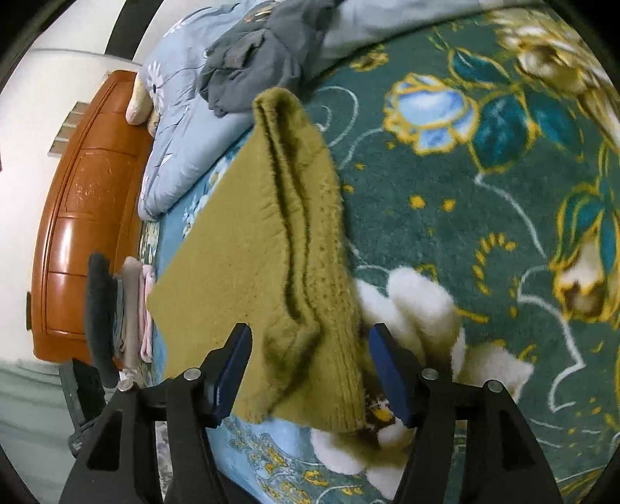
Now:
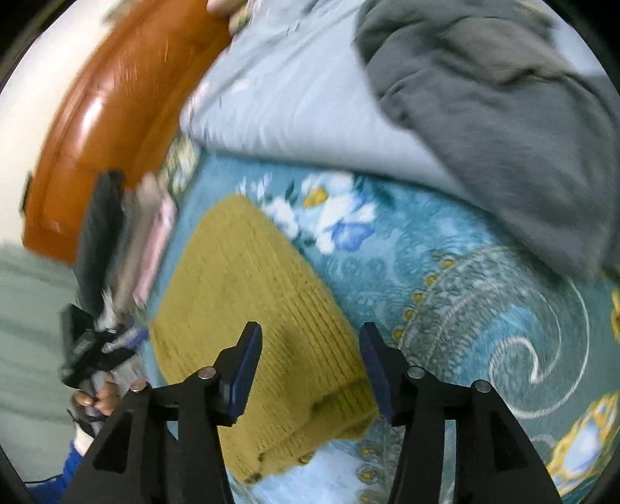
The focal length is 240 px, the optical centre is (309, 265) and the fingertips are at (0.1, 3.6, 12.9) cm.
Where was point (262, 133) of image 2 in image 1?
[182, 170]
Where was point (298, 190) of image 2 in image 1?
[207, 184]
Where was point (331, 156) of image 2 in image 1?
[213, 153]
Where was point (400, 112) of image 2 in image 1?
[219, 110]
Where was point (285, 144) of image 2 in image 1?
[193, 165]
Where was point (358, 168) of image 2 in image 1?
[224, 149]
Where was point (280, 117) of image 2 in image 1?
[187, 155]
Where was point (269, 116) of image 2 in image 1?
[183, 159]
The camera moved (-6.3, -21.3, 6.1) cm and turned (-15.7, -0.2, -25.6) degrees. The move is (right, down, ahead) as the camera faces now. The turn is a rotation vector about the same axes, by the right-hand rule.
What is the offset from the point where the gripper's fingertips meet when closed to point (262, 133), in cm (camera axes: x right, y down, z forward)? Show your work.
Match in image 1: (182, 170)
Lens distortion: too large to triangulate
Estimated depth ~ 26.8 cm
Right of the camera ~ -6.0 cm
Down from the camera ~ -16.9 cm
From the fingertips = (right, down, depth) - fingertips = (-6.0, -16.9, 26.8) - (0.1, 3.6, 12.9) = (-6.1, -20.5, 13.9) cm
Between the fingers? no
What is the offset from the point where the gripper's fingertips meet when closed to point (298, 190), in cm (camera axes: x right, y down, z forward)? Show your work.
Match in image 1: (207, 184)
Lens distortion: too large to triangulate
Estimated depth ~ 25.5 cm
Right of the camera ~ -1.2 cm
Down from the camera ~ -8.3 cm
From the fingertips = (right, down, depth) - fingertips = (-1.2, -8.3, 25.5) - (0.1, 3.6, 12.9) = (-1.3, -11.9, 12.6) cm
Between the fingers? no
